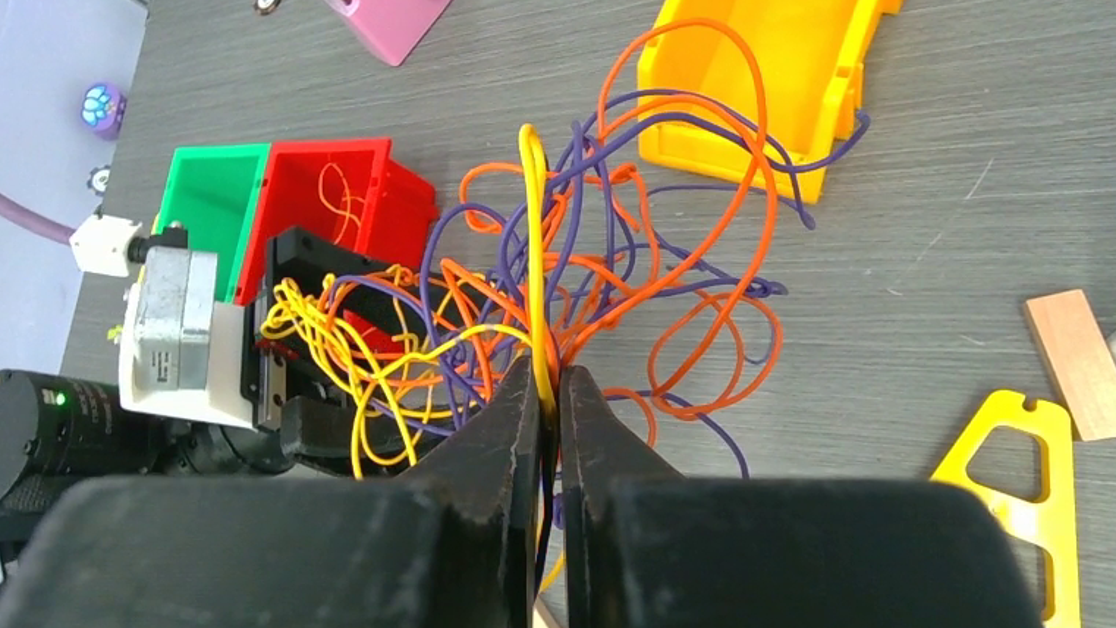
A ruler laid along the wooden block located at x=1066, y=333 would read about 7.4 centimeters.
